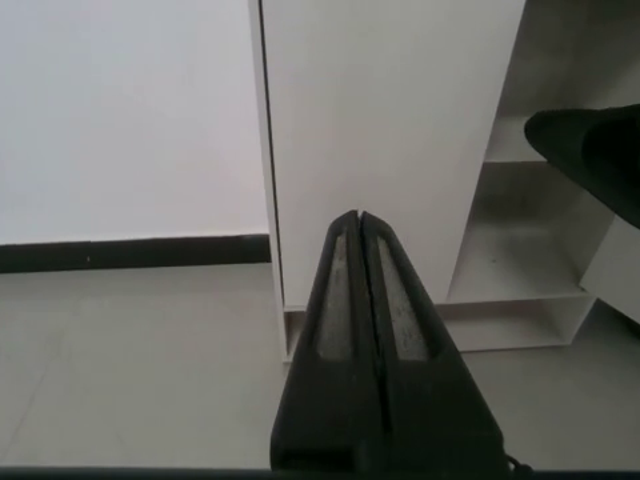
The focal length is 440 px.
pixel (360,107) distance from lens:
51.6cm.
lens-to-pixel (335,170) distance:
56.3cm.
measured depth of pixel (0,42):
70.9cm.
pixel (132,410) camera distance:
75.1cm.
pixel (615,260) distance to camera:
70.9cm.
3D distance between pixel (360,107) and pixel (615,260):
51.7cm.
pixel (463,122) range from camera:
53.8cm.
